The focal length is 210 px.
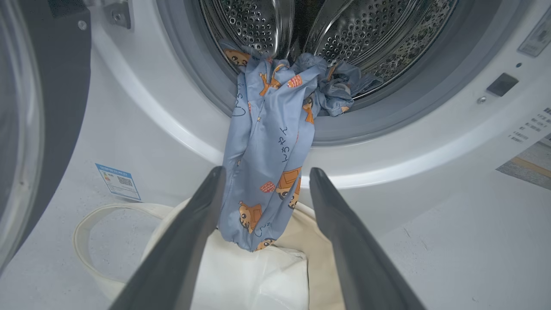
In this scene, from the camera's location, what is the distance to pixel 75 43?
17.2 cm

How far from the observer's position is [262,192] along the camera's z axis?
11.87 inches

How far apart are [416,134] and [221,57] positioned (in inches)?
11.58

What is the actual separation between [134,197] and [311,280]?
1.367 feet

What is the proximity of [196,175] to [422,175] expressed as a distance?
14.22 inches

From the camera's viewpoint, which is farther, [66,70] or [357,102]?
[357,102]

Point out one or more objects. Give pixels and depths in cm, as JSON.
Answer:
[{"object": "drum", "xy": [367, 41], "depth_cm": 51.9}, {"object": "blue sticker", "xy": [119, 180], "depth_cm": 41.9}]

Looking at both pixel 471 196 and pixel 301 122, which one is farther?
pixel 471 196

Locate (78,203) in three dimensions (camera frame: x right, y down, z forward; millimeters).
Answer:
(-443, 121, 458)

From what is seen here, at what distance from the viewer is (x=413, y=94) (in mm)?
251

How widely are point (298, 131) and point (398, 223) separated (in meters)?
0.305

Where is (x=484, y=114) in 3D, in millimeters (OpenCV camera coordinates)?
(252, -43, 241)

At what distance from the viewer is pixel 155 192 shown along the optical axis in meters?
0.434

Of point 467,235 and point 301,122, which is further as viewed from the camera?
point 467,235

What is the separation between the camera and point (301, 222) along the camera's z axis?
1.284 feet

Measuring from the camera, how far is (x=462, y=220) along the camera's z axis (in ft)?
2.533

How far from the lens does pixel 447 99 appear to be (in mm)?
236

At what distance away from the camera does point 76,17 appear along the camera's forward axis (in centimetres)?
16.5
